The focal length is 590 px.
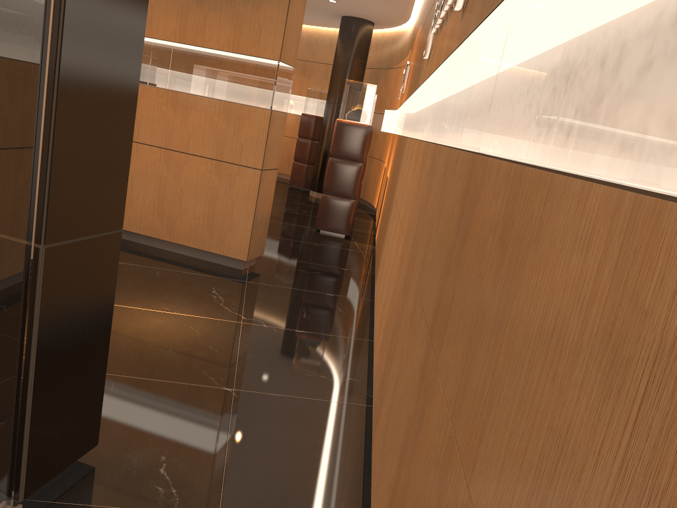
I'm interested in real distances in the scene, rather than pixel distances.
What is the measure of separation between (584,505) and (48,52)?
169 cm

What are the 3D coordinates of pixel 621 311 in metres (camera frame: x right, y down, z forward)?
(0.26, 0.05, 0.54)

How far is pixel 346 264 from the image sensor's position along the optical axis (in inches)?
249

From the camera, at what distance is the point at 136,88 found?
79.1 inches

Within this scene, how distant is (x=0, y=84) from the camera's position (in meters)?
1.45

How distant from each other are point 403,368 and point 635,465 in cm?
160

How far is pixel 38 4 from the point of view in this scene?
154 centimetres

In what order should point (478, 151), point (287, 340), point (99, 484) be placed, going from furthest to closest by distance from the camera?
point (287, 340) → point (99, 484) → point (478, 151)

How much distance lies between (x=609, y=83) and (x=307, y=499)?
205 cm

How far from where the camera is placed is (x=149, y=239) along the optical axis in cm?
553

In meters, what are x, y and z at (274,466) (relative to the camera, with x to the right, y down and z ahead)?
(-0.27, 0.91, 2.50)

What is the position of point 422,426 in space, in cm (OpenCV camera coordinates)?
(21, 43, 146)

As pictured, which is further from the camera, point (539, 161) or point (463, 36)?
point (463, 36)

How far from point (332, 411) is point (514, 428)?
94.1 inches

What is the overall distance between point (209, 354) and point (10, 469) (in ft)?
5.28

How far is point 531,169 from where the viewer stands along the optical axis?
948 mm

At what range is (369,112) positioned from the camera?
24.6 feet

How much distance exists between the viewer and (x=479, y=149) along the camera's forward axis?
1.47 meters

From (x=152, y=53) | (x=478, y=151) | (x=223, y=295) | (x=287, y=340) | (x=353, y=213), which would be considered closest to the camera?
(x=478, y=151)

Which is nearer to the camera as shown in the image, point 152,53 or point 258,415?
point 258,415

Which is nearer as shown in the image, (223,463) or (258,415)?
(223,463)

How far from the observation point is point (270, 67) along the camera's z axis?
4920 mm

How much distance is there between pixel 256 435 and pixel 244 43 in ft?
11.3
